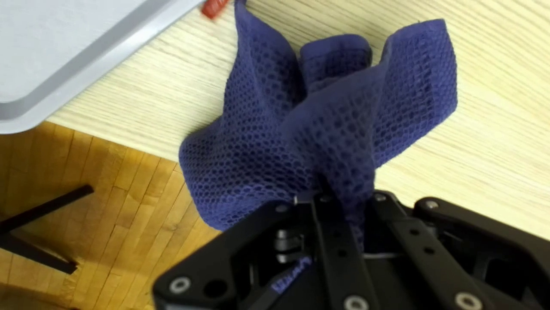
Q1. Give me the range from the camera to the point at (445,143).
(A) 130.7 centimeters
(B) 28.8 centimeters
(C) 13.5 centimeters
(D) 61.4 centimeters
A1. B

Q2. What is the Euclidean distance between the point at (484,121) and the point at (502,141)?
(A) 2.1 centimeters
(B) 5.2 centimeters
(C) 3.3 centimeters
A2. C

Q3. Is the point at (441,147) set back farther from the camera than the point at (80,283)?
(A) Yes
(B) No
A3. B

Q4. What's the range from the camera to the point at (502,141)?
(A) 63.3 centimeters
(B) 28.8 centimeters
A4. B

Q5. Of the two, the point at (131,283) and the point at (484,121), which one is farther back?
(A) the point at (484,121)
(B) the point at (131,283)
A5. B

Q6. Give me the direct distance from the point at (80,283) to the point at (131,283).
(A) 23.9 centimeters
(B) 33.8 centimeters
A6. A

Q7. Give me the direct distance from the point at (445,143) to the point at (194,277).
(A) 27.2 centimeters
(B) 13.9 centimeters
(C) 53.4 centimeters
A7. A

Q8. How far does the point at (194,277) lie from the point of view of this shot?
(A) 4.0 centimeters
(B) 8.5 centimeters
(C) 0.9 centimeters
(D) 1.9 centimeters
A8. B

